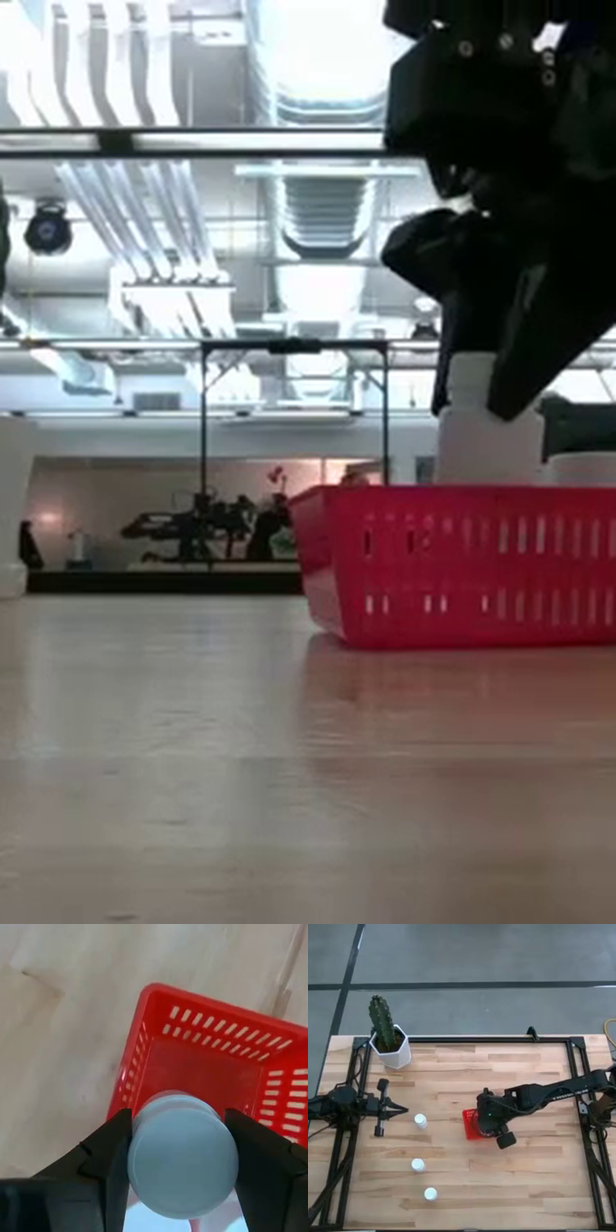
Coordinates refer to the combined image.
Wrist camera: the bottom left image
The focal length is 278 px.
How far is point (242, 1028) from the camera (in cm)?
16.9
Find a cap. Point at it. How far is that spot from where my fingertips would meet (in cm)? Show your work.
Where the fingertips would meet: pixel (184, 1125), depth ≈ 10.9 cm
Cap: pixel (183, 1154), depth ≈ 8.6 cm
Forward = object depth − fingertip depth = 8.6 − 10.9 = -2.3 cm
Right of the fingertips ≈ -0.2 cm
Down from the fingertips ≈ 0.5 cm
Total distance = √(forward² + right² + down²) = √((-2.3)² + (-0.2)² + 0.5²) = 2.4 cm
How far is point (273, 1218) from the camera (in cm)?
7.1
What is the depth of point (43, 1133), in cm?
19.2
